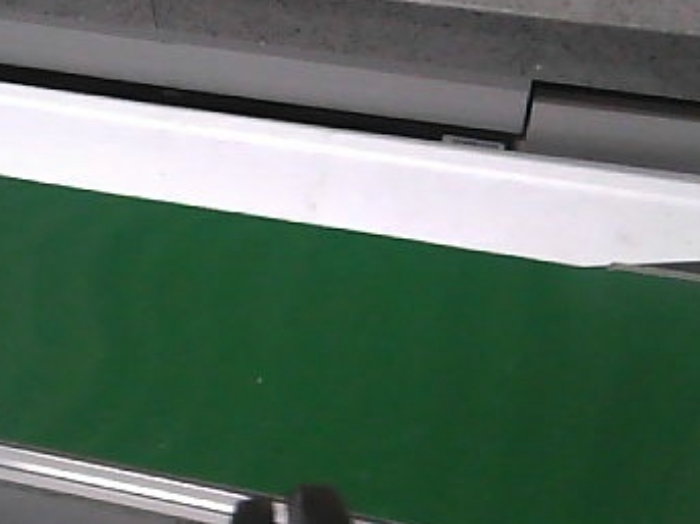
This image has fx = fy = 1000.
distance from camera to point [317, 423] = 35.9 cm
point [643, 423] depth (from camera) = 36.6 cm
depth reading for point [123, 164] = 59.5 cm
distance camera to point [527, 294] = 41.5 cm
point [127, 117] depth (from camera) = 63.2 cm
range to point [250, 35] = 57.8 cm
camera range to point [460, 31] = 55.4 cm
